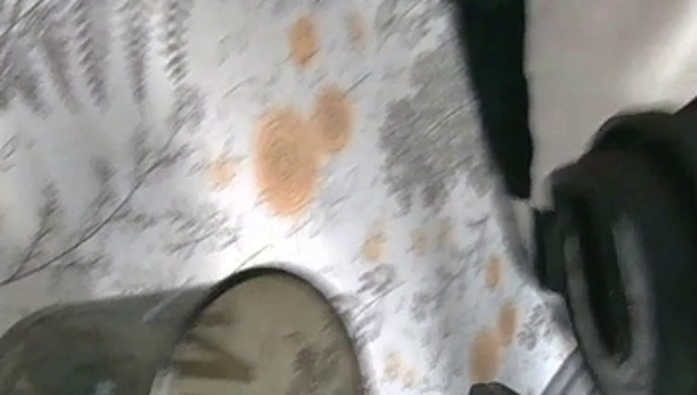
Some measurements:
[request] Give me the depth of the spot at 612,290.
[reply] About 20.4 centimeters.
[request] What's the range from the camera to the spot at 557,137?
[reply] About 50.9 centimeters.
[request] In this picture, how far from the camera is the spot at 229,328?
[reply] About 19.9 centimeters.
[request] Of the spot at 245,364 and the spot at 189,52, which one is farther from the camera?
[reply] The spot at 189,52.
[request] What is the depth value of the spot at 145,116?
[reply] About 30.3 centimeters.
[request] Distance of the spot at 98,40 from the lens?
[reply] About 28.7 centimeters.
